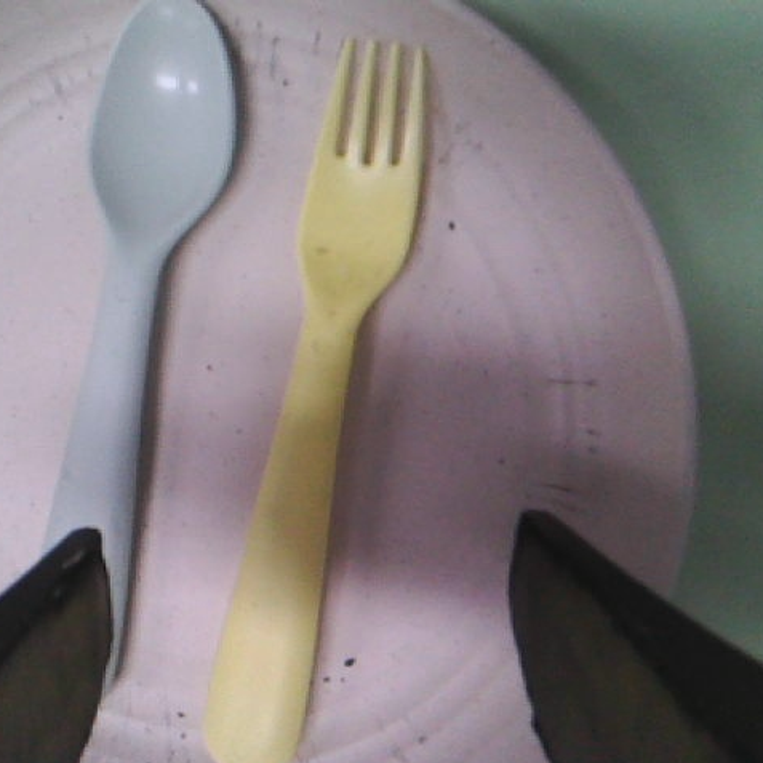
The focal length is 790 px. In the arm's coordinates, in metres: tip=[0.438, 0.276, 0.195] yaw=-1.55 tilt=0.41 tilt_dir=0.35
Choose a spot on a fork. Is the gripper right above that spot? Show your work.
Fork: pixel (359, 219)
Where the gripper would land: (362, 512)
Error right in the image ≈ 0.002 m
Error up in the image ≈ 0.064 m
Image right, in the arm's axes = (cos(yaw), sin(yaw)) = (cos(-1.55), sin(-1.55)) = (0.021, -1.000)
Image up, in the arm's axes = (-sin(yaw), cos(yaw)) = (1.000, 0.021)
Move = error right * image right + error up * image up = 0.002 * (0.021, -1.000) + 0.064 * (1.000, 0.021) = (0.064, -0.001) m
New position = tip + move = (0.438, 0.276) + (0.064, -0.001) = (0.502, 0.275) m
Length of the move = sqrt(0.064^2 + (-0.001)^2) = 0.064 m
Lined up (within 0.02 m)? 0.064 >= 0.02, so no
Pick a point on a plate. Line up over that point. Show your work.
Plate: pixel (522, 376)
Where the gripper would land: (362, 512)
Error right in the image ≈ 0.037 m
Error up in the image ≈ 0.029 m
Image right, in the arm's axes = (cos(yaw), sin(yaw)) = (cos(-1.55), sin(-1.55)) = (0.021, -1.000)
Image up, in the arm's axes = (-sin(yaw), cos(yaw)) = (1.000, 0.021)
Move = error right * image right + error up * image up = 0.037 * (0.021, -1.000) + 0.029 * (1.000, 0.021) = (0.030, -0.036) m
New position = tip + move = (0.438, 0.276) + (0.030, -0.036) = (0.468, 0.240) m
Length of the move = sqrt(0.030^2 + (-0.036)^2) = 0.047 m
Lined up before moving (within 0.02 m)? 0.047 >= 0.02, so no
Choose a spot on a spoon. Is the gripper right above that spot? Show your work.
Spoon: pixel (162, 143)
Where the gripper would land: (362, 512)
Error right in the image ≈ -0.040 m
Error up in the image ≈ 0.083 m
Image right, in the arm's axes = (cos(yaw), sin(yaw)) = (cos(-1.55), sin(-1.55)) = (0.021, -1.000)
Image up, in the arm's axes = (-sin(yaw), cos(yaw)) = (1.000, 0.021)
Move = error right * image right + error up * image up = -0.040 * (0.021, -1.000) + 0.083 * (1.000, 0.021) = (0.082, 0.042) m
New position = tip + move = (0.438, 0.276) + (0.082, 0.042) = (0.520, 0.318) m
Length of the move = sqrt(0.082^2 + 0.042^2) = 0.092 m
Lined up (within 0.02 m)? 0.092 >= 0.02, so no
